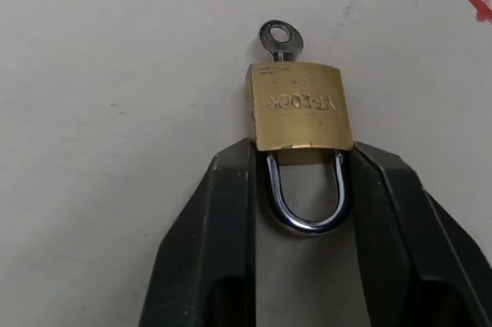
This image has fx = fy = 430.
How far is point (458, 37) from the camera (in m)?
0.118
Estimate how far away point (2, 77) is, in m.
0.099
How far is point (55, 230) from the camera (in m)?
0.086
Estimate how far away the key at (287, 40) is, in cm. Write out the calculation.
True size ~ 1.1 cm
Edges: (261, 40), (303, 40)
Size in the image = 303 - 261 = 42 px
Depth = focal length * true size / size in the image = 430 * 1.1 / 42 = 11.3 cm
